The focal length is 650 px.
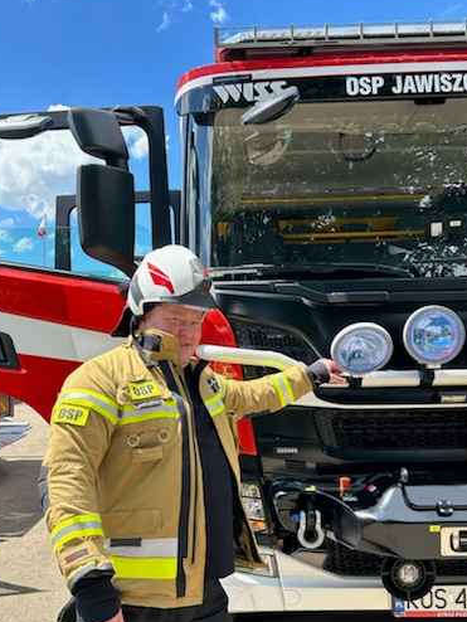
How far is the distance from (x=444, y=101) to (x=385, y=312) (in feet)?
3.91

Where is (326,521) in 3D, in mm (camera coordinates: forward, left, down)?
(2457, -357, 808)

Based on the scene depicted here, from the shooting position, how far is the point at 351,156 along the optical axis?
10.5ft

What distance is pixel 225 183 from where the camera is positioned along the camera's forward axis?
307cm

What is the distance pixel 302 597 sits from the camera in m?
2.45

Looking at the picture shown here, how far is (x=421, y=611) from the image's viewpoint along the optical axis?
2459mm

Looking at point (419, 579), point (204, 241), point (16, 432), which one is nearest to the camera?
point (419, 579)

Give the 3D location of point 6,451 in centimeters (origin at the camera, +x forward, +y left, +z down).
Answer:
(987, 350, 217)

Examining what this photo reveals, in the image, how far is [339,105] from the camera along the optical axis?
309 centimetres

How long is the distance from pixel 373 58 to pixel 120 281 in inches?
61.9

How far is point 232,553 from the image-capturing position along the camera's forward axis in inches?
76.1

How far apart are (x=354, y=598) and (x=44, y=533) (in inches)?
147

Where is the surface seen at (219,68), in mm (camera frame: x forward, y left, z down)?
(3048, 64, -1111)

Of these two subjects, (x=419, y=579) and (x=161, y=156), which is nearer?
(x=419, y=579)

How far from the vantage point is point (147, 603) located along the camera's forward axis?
1.73 meters

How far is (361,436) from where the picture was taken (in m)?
2.66

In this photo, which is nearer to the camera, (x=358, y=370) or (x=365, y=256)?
(x=358, y=370)

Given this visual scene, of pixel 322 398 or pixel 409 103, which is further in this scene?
pixel 409 103

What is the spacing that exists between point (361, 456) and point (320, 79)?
171 cm

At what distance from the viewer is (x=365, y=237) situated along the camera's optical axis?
10.1 ft

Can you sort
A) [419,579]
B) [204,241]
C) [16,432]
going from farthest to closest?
[16,432], [204,241], [419,579]

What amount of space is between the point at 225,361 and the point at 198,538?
0.88 meters

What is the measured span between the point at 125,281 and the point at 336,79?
4.45ft
